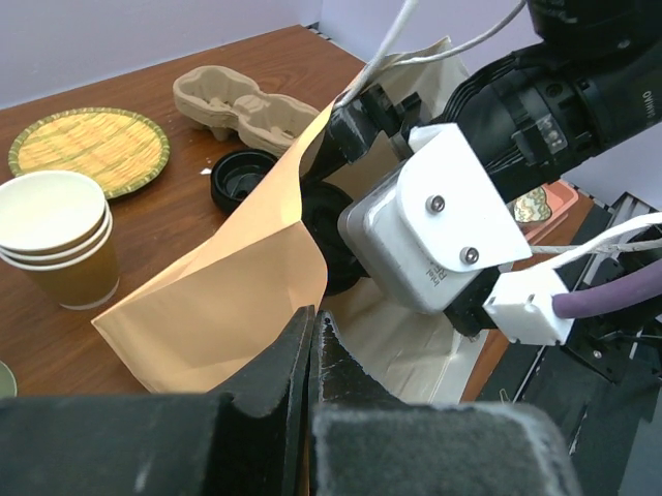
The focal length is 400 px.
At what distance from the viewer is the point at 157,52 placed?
679 mm

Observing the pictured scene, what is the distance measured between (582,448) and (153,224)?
525 millimetres

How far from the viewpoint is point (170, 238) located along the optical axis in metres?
0.471

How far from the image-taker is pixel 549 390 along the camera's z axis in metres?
0.442

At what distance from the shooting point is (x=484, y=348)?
46.1 centimetres

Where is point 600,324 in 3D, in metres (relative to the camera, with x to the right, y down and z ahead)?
(0.322, 0.090, 0.489)

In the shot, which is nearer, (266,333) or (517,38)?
(266,333)

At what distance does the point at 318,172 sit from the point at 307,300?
10.6cm

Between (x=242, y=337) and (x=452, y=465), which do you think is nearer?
(x=452, y=465)

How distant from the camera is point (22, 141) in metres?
0.493

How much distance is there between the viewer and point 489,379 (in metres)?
0.439

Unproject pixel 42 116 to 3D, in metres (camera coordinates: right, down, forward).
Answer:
(-0.412, -0.189, 0.556)

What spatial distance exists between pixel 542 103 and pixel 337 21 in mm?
876

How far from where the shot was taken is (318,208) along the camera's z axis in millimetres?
280

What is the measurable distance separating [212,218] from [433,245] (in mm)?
426

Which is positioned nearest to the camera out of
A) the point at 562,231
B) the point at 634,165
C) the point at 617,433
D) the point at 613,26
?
the point at 613,26

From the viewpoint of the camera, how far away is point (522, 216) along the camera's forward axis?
56.5 cm
